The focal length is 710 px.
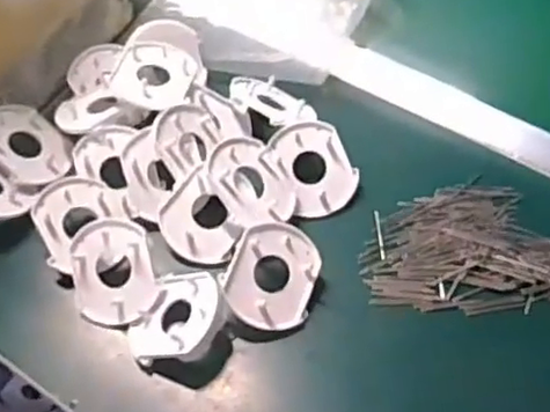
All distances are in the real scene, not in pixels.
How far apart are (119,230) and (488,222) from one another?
26.0 centimetres

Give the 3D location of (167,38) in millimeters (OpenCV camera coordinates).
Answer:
(-86, -132, 584)

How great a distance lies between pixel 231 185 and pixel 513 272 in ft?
0.666

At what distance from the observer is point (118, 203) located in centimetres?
52.2

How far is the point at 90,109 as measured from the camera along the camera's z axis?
1.814ft

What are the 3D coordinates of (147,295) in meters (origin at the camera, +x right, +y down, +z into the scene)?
(-0.086, 0.061, 0.474)

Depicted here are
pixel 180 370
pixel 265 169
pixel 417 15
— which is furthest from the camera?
pixel 417 15

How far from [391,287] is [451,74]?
60.43 inches

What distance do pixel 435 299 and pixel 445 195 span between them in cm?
9.0

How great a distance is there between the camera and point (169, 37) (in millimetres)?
585

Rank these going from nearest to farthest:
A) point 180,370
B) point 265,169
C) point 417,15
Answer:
point 180,370
point 265,169
point 417,15

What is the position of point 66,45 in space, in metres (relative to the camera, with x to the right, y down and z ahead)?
(-0.166, -0.126, 0.580)

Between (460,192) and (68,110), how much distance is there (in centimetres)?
30.2

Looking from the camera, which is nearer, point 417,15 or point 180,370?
point 180,370

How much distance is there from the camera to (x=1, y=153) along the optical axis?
1.755 feet

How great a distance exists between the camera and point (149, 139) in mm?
509

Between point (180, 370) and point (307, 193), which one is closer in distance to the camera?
point (180, 370)

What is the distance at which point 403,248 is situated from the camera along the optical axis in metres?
0.504

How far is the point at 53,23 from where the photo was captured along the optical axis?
1.840ft

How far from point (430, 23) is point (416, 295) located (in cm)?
152.5

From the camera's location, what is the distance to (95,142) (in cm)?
53.0

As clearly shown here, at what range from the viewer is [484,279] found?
48.3 centimetres

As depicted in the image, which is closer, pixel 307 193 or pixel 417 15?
pixel 307 193
